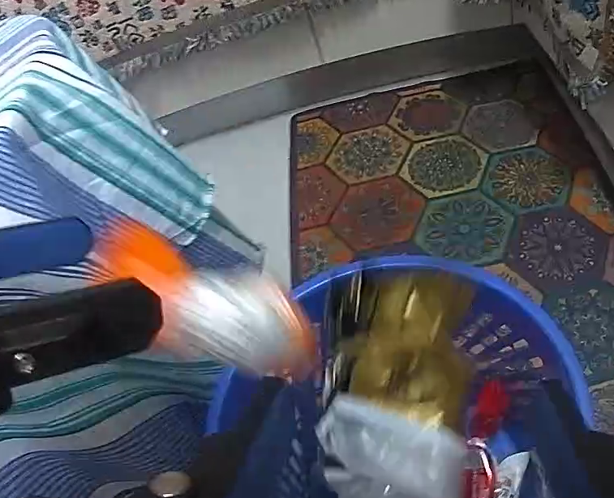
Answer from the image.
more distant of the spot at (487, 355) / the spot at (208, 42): The spot at (208, 42)
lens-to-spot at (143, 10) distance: 663 mm
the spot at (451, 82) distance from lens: 831 mm
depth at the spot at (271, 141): 875 mm
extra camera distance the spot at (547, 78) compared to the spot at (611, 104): 281 mm
